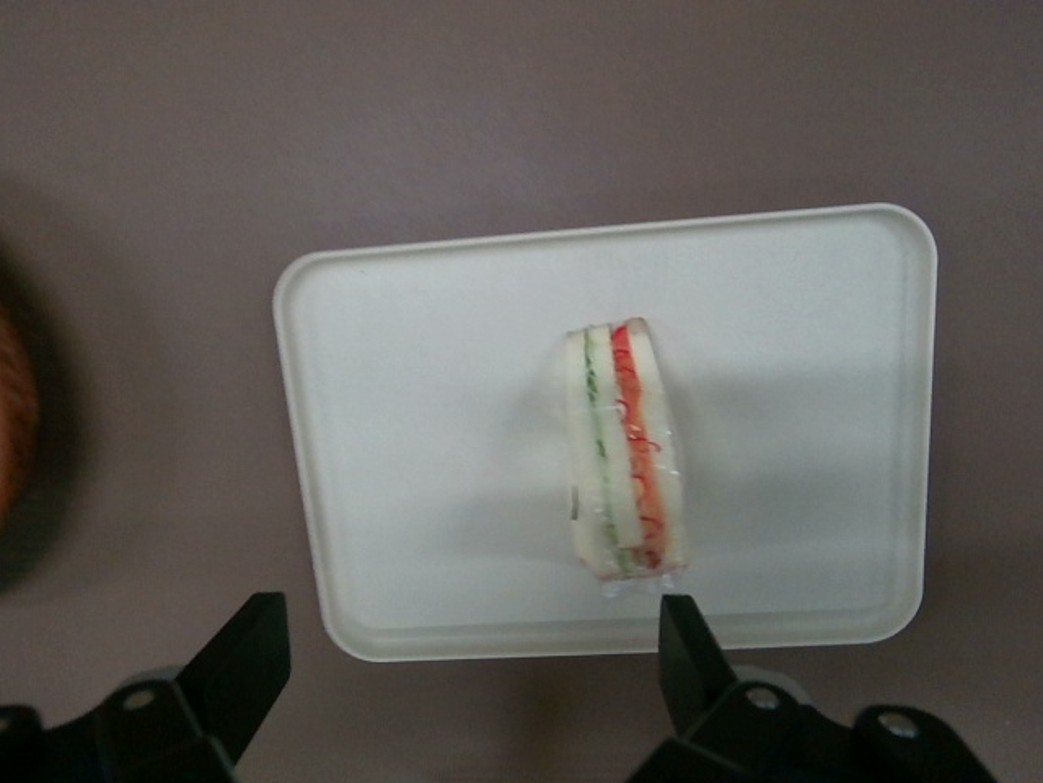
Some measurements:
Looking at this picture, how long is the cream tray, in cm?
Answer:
around 38.3 centimetres
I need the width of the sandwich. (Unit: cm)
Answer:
around 5.6 centimetres
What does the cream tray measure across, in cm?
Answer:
around 26.9 centimetres
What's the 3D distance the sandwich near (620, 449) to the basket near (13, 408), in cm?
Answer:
around 34.4 centimetres
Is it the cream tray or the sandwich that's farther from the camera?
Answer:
the cream tray
